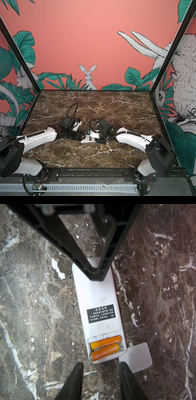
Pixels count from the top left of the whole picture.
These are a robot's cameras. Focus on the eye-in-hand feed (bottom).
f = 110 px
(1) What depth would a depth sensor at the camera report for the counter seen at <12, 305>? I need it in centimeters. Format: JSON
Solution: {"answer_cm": 14.7}
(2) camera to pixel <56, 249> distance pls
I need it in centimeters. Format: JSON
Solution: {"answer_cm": 16.3}
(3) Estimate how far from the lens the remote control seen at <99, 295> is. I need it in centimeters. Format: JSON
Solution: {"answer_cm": 14.8}
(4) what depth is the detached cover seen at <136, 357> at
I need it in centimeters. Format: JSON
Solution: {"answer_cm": 16.1}
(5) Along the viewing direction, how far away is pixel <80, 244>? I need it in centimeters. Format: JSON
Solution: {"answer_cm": 17.0}
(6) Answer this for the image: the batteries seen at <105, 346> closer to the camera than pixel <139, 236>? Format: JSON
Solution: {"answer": true}
